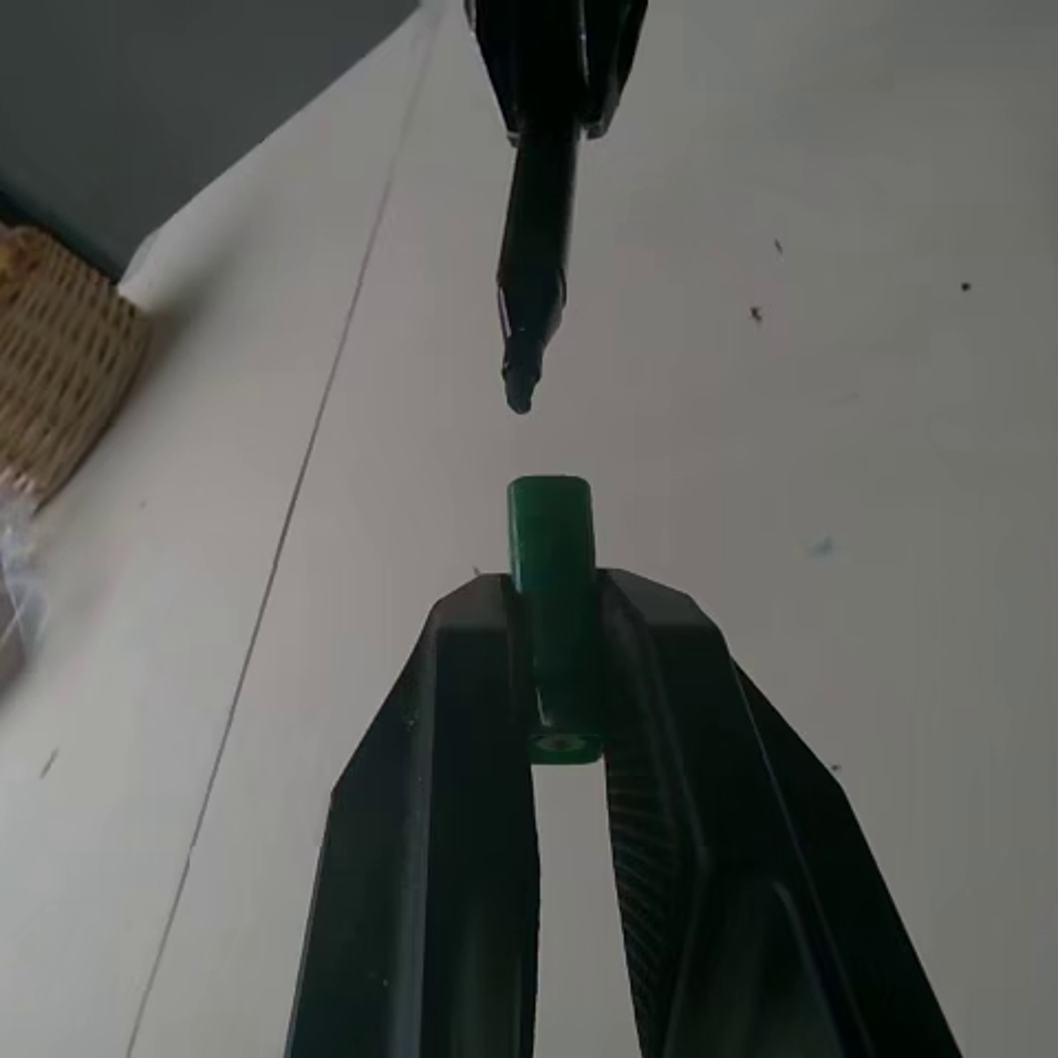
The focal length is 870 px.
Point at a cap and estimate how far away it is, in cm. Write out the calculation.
Position in the image: (554, 576)
Opposite edges: (546, 477), (568, 763)
Apparent span = sqrt((568 - 546)**2 + (763 - 477)**2) = 287 px
True span ~ 3.2 cm
Distance = focal length * true span / apparent span = 870 * 3.2 / 287 = 9.7 cm
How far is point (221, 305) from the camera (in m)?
0.51
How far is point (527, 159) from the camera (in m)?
0.14
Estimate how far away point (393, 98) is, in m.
0.52
